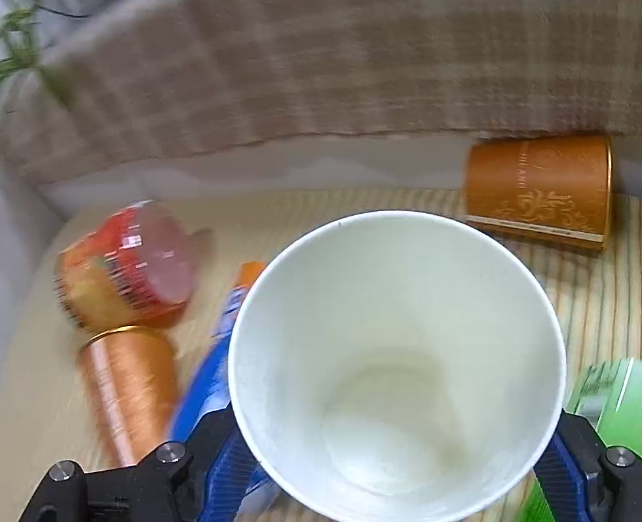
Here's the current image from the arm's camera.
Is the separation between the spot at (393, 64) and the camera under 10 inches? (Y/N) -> Y
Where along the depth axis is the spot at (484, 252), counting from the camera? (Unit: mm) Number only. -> 90
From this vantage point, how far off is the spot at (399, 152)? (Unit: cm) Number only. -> 25.7
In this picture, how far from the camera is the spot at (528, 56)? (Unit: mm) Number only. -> 166
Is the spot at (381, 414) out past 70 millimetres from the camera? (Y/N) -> Y
